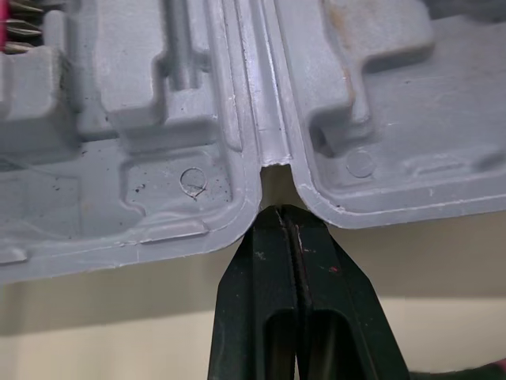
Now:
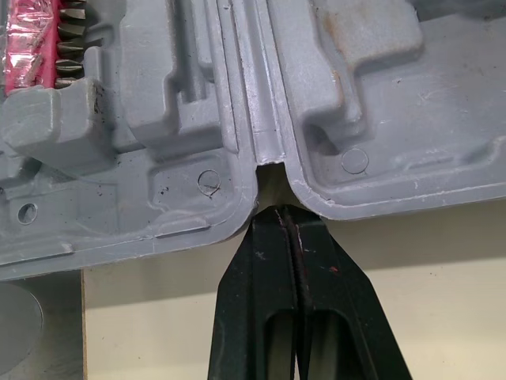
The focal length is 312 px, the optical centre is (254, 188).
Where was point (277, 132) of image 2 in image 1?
moved
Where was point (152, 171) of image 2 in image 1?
moved
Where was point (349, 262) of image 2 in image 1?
on the gripper
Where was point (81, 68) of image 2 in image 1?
moved
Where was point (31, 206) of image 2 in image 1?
out of view
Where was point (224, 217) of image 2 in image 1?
moved
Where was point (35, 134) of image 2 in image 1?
out of view
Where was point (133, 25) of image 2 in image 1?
out of view
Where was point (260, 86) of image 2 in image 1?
moved
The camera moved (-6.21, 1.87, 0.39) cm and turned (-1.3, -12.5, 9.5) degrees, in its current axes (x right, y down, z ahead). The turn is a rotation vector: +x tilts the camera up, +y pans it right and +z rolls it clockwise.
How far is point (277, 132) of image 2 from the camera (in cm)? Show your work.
Same point in image 1: it moved, so can't triangulate
Depth ~ 8.4 cm
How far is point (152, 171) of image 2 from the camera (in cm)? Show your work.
Same point in image 1: it moved, so can't triangulate
Depth ~ 10.3 cm
